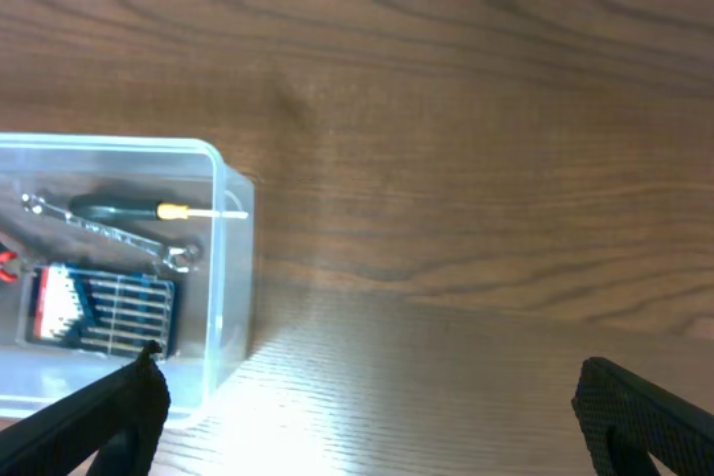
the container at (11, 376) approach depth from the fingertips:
208 millimetres
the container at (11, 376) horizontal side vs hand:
Left
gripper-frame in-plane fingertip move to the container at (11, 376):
308 millimetres to the left, 190 millimetres down
